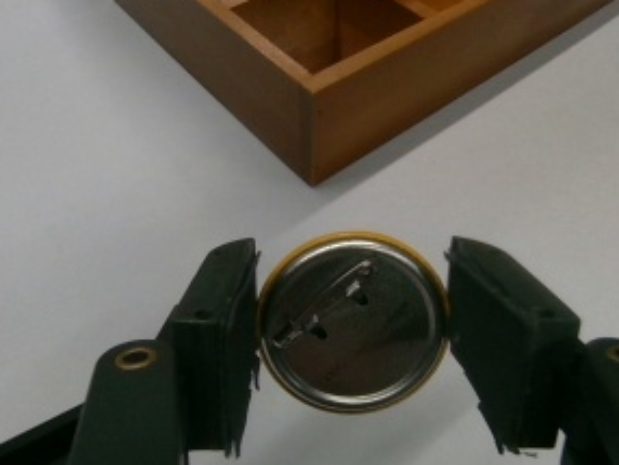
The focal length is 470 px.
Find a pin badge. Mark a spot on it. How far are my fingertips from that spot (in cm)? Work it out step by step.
Where the fingertips would meet: at (345, 280), depth ≈ 11.4 cm
Pin badge: at (351, 319), depth ≈ 9.6 cm
Forward = object depth − fingertip depth = 9.6 − 11.4 = -1.8 cm
Right of the fingertips ≈ 0.0 cm
Down from the fingertips ≈ 0.7 cm
Distance = √(forward² + right² + down²) = √((-1.8)² + 0.0² + 0.7²) = 1.9 cm
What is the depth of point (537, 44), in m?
0.255
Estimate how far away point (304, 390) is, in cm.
9.7
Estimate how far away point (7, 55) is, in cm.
25.7
